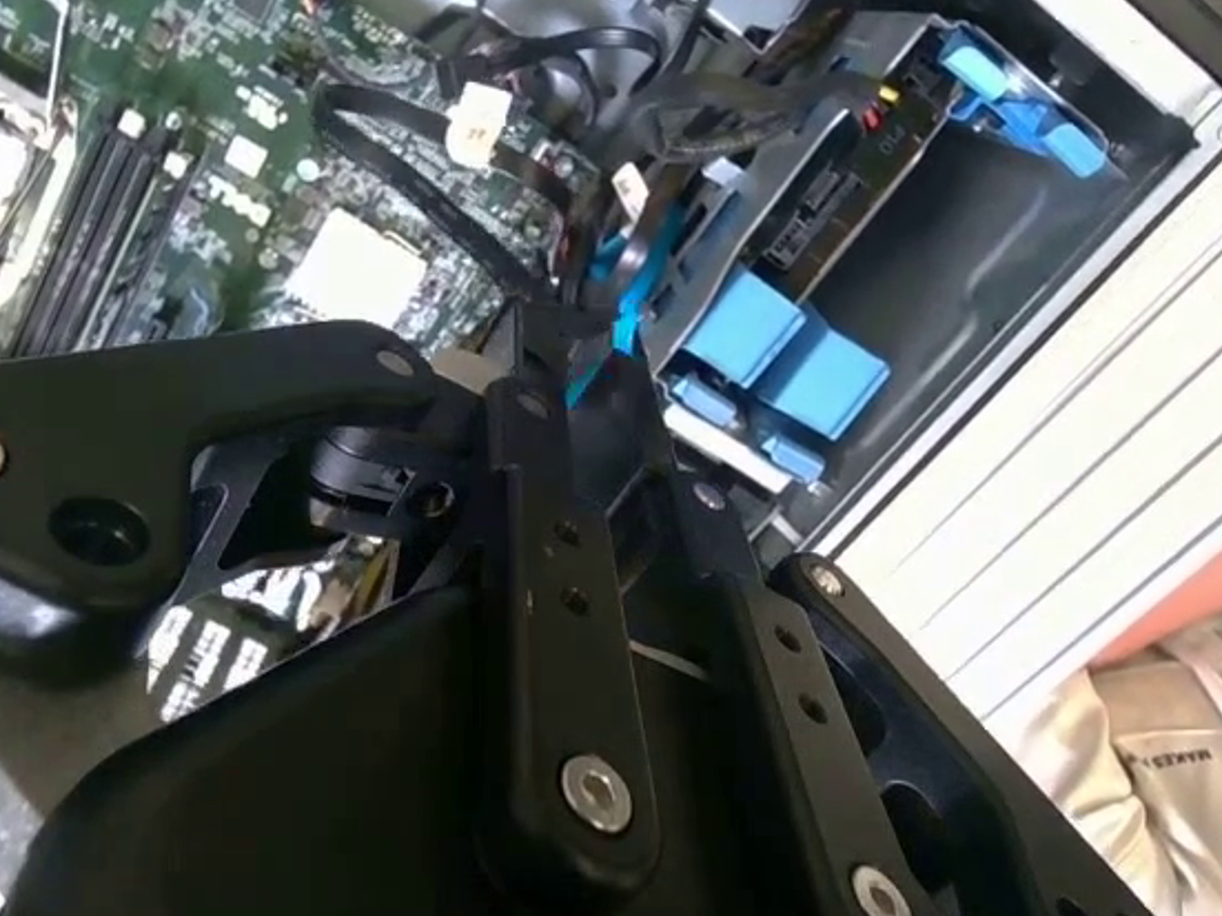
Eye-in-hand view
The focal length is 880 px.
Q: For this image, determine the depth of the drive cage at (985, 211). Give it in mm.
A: 269 mm from the camera.
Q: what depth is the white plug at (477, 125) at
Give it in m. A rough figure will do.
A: It's 0.24 m away.
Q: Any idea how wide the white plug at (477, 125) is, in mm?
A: About 15 mm.
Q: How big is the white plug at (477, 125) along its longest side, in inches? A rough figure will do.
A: Approximately 1 in.
